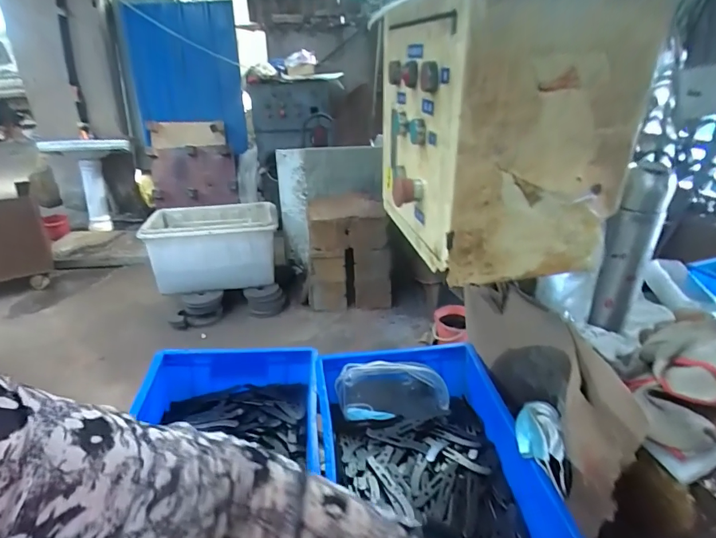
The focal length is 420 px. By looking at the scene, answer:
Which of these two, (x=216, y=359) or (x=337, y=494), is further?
(x=216, y=359)

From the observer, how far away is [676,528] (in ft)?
1.42

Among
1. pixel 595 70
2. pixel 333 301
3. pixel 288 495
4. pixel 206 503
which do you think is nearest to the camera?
pixel 206 503

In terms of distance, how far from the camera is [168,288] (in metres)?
2.29

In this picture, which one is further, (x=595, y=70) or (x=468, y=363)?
(x=468, y=363)

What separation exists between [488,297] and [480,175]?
1.001 feet

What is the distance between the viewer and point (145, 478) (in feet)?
0.69

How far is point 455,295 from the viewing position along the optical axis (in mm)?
2377

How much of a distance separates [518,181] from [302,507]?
1.184 ft

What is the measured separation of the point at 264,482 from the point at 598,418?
34.9 cm

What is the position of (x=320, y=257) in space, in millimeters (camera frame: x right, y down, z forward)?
(-207, -62, 2314)

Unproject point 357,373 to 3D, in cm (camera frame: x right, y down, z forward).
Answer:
(-0.1, 19.7, 78.7)

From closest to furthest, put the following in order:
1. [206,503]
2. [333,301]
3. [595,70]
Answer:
[206,503], [595,70], [333,301]

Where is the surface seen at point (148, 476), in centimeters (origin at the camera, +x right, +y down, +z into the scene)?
(-10.6, 10.5, 21.2)

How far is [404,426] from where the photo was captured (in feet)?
2.47

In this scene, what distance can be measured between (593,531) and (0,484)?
546 millimetres

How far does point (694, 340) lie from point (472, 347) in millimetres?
376

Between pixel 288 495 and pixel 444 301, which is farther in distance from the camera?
pixel 444 301

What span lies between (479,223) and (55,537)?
0.41 meters

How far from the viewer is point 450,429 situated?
2.441 ft

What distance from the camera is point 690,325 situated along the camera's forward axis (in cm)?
49.9

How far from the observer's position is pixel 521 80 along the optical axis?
399 mm

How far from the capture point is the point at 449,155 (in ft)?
1.45
